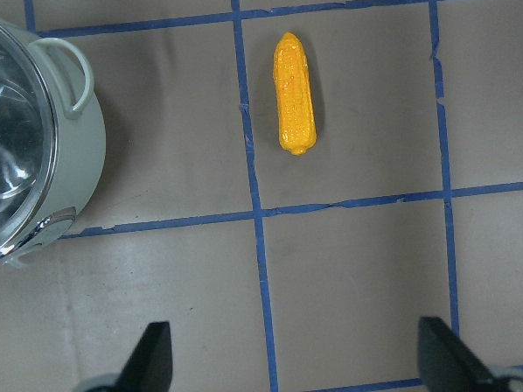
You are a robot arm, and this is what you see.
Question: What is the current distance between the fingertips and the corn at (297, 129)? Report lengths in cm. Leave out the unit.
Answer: 31.5

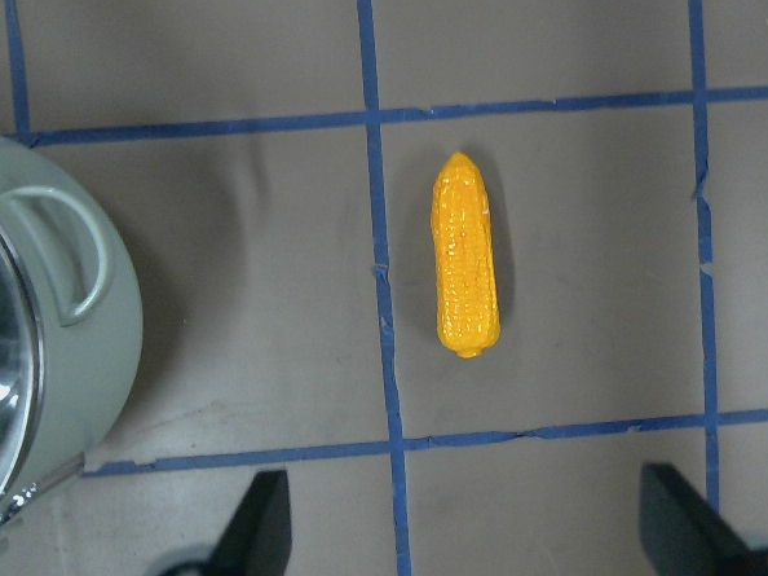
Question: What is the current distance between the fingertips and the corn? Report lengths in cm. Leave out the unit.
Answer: 25.2

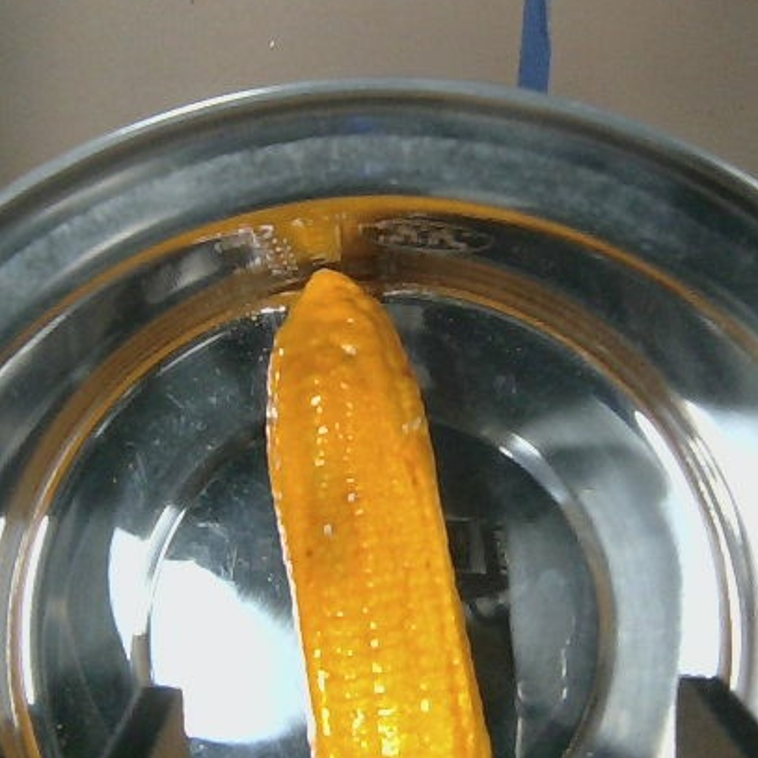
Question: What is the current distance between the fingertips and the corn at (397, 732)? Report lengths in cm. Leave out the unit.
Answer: 4.8

